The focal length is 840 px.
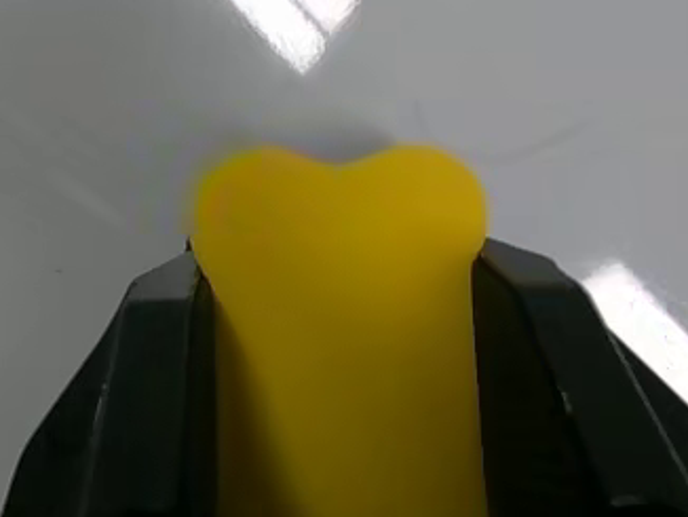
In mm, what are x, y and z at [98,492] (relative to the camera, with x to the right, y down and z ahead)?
(-19, 18, 62)

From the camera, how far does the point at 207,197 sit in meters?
0.090

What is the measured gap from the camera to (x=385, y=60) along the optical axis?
0.117 meters

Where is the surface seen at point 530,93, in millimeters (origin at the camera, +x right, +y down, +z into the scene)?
(26, -23, 118)

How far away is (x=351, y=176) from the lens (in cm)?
9.1

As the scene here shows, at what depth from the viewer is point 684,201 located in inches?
4.65

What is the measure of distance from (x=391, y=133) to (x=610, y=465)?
0.205ft

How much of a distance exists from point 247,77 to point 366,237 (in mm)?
39

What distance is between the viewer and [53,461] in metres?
0.065

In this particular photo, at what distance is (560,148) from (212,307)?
57 mm

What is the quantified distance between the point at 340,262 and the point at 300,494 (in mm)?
24

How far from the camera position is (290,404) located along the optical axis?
0.283 feet

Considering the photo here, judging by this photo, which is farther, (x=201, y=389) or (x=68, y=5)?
(x=68, y=5)

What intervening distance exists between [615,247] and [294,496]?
0.059 m

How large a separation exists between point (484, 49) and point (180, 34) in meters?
0.043

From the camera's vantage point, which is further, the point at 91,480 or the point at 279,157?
the point at 279,157

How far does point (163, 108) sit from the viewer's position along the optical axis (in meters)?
0.116

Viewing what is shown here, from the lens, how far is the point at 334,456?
8.6 cm

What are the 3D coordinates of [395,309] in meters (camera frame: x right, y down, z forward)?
(0.005, 0.005, 0.089)

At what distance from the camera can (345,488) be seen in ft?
0.282

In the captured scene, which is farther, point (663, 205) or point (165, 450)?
point (663, 205)
